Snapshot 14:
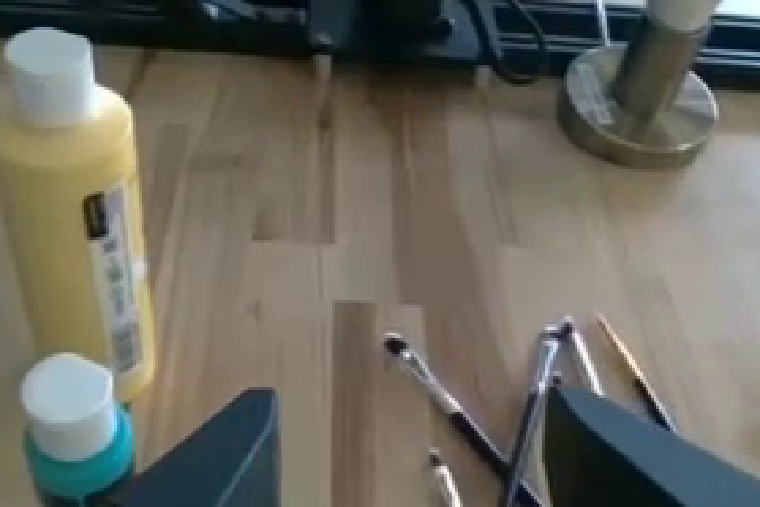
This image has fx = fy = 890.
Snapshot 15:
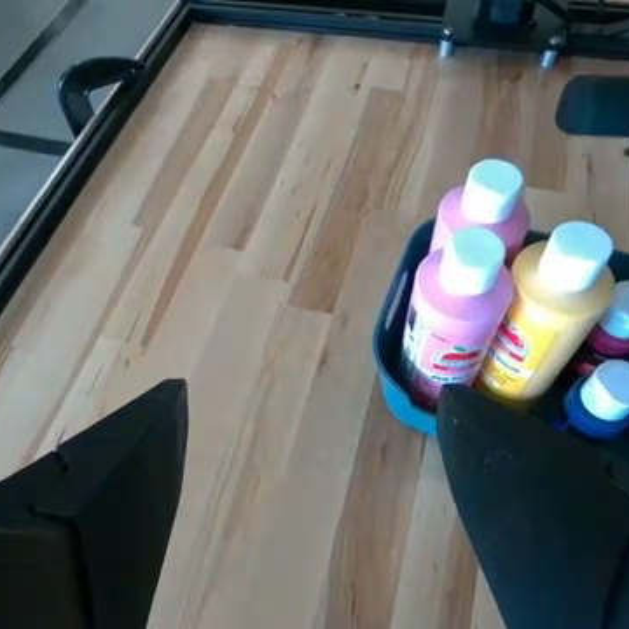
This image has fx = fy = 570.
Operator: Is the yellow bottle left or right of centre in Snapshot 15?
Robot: right
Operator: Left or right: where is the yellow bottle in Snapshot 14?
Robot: left
